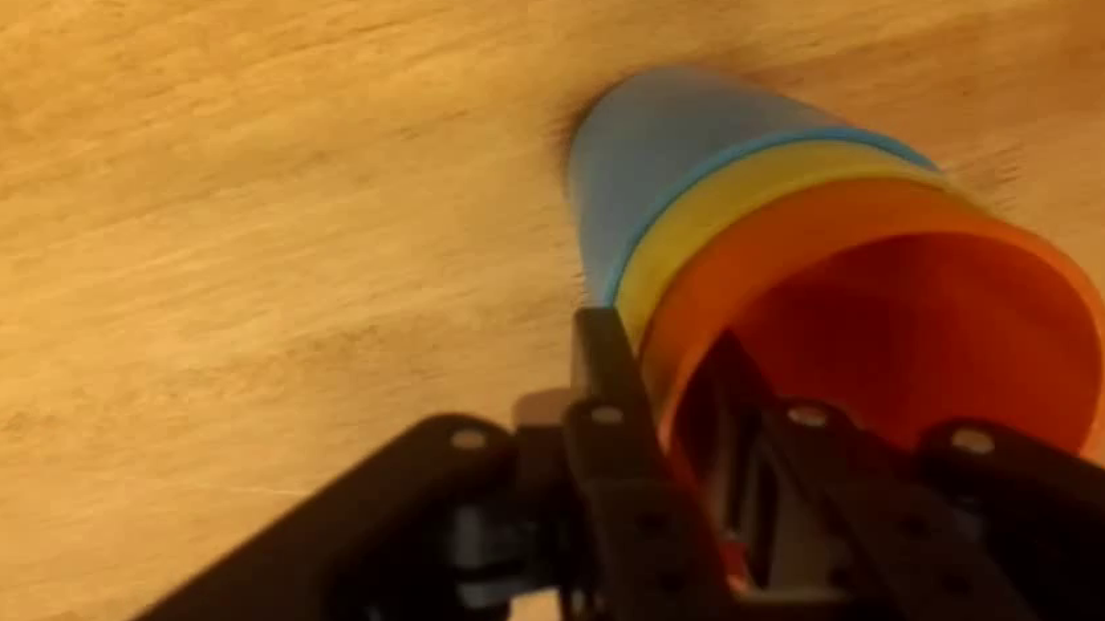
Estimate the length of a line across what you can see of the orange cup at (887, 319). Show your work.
Real span ~ 7.4 cm
Endpoints: (646, 333), (1103, 307)
Span in pixels = sqrt((1103 - 646)**2 + (333 - 307)**2) = 458 px
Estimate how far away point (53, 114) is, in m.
0.240
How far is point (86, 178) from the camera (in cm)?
24.8
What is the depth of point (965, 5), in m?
0.257
